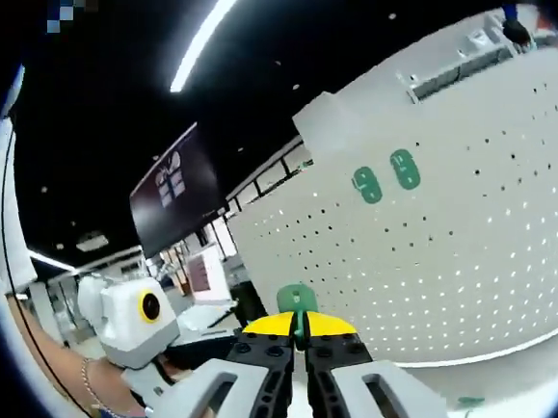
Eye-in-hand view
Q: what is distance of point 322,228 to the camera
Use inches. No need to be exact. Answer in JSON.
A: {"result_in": 11}
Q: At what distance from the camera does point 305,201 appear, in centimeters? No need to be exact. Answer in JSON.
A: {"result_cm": 30}
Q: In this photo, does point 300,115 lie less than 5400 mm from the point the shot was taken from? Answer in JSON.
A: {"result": true}
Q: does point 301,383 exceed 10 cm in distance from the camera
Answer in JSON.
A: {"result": true}
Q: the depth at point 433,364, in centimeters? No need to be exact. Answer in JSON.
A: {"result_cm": 18}
